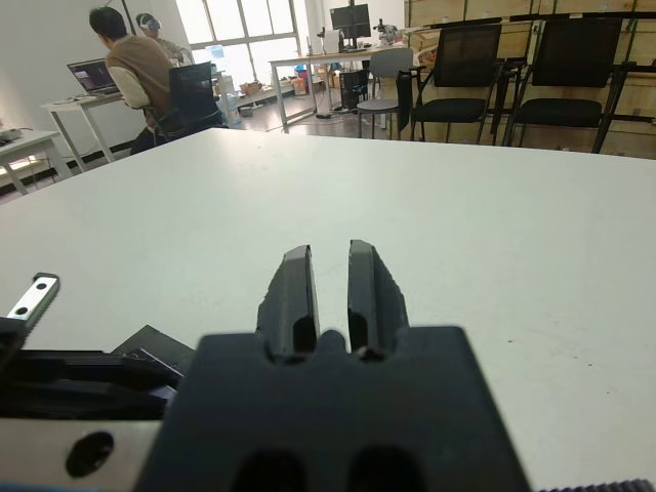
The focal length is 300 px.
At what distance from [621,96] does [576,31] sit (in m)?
0.459

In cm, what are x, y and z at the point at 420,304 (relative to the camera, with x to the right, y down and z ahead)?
(6.5, 3.4, 24.3)

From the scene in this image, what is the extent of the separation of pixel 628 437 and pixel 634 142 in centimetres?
241.9

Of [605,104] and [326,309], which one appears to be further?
[605,104]

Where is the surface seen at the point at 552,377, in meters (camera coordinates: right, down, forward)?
(0.130, 0.070, 0.183)

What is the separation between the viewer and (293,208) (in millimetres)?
412

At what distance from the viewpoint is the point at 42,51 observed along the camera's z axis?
2558mm

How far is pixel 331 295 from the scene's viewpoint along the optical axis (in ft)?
0.859

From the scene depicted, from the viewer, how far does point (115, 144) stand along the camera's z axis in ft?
10.417

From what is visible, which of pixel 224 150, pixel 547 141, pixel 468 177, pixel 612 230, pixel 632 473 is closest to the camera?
pixel 632 473

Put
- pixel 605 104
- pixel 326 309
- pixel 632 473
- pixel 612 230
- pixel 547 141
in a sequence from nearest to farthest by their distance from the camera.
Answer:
pixel 632 473, pixel 326 309, pixel 612 230, pixel 605 104, pixel 547 141

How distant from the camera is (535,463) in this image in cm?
14.8

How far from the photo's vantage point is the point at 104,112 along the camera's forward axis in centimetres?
302.3

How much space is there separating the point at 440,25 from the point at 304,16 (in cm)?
289.8

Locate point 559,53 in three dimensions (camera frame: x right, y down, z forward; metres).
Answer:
(1.293, -1.228, 1.745)

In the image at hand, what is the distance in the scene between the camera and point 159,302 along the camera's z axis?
0.279 meters

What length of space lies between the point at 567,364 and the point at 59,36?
418.0 centimetres

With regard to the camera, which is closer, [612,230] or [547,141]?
[612,230]

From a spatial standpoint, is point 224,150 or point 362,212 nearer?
point 362,212

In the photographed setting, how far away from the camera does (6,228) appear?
46.5cm

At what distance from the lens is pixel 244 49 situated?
3954mm

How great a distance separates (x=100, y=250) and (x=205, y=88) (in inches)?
81.61

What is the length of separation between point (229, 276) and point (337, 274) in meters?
0.109
